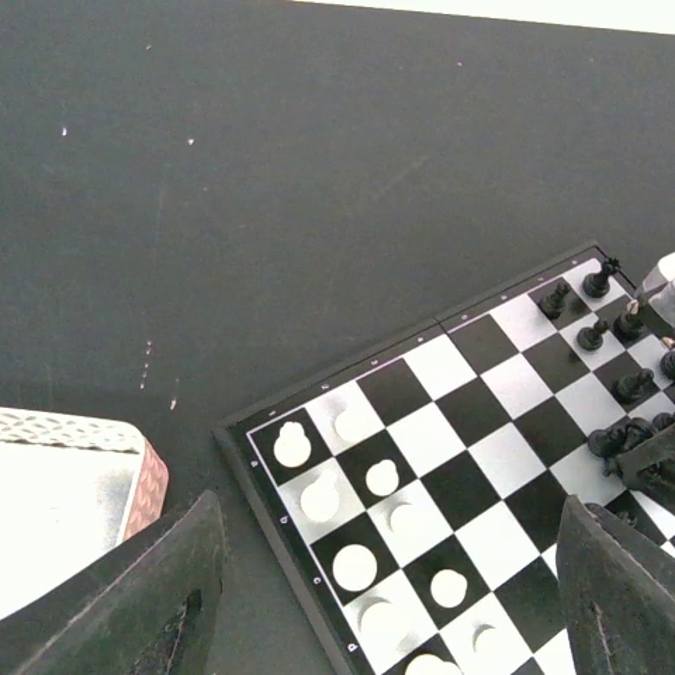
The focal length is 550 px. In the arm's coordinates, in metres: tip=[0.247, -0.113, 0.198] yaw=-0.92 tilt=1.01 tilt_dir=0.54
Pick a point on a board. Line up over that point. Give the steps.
Board: pixel (483, 401)
Where the gripper would land: (327, 620)
Error right in the image ≈ 0.079 m
Error up in the image ≈ 0.112 m
Image right, in the arm's axes = (cos(yaw), sin(yaw)) = (cos(-0.92), sin(-0.92)) = (0.606, -0.796)
Image up, in the arm's axes = (-sin(yaw), cos(yaw)) = (0.796, 0.606)
Move = error right · image right + error up · image up = 0.079 · (0.606, -0.796) + 0.112 · (0.796, 0.606) = (0.137, 0.005) m
Goal = tip + move = (0.247, -0.113) + (0.137, 0.005) = (0.384, -0.108) m
Length of the move = √(0.137² + 0.005²) = 0.137 m
Lined up already (within 0.02 m)? 0.137 ≥ 0.02, so no
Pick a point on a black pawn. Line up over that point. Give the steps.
Black pawn: pixel (589, 338)
Where the gripper would land: (327, 620)
Error right in the image ≈ 0.146 m
Error up in the image ≈ 0.154 m
Image right, in the arm's axes = (cos(yaw), sin(yaw)) = (cos(-0.92), sin(-0.92)) = (0.606, -0.796)
Image up, in the arm's axes = (-sin(yaw), cos(yaw)) = (0.796, 0.606)
Move = error right · image right + error up · image up = 0.146 · (0.606, -0.796) + 0.154 · (0.796, 0.606) = (0.211, -0.023) m
Goal = tip + move = (0.247, -0.113) + (0.211, -0.023) = (0.458, -0.136) m
Length of the move = √(0.211² + (-0.023)²) = 0.212 m
Lined up already (within 0.02 m)? 0.212 ≥ 0.02, so no
